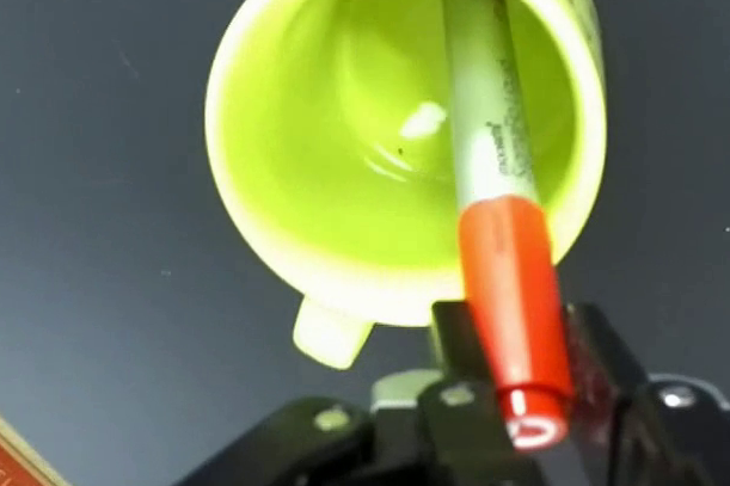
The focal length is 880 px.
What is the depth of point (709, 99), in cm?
25.6
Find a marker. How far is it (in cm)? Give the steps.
Location: (505, 238)
Edge pixels: (460, 212), (537, 198)
Size in the image = √((537 - 460)² + (212 - 198)²) = 78 px
Actual size ≈ 1.6 cm
Depth = focal length × actual size / size in the image = 880 × 1.6 / 78 = 18.1 cm
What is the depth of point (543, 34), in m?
0.245
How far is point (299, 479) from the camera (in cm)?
10.8
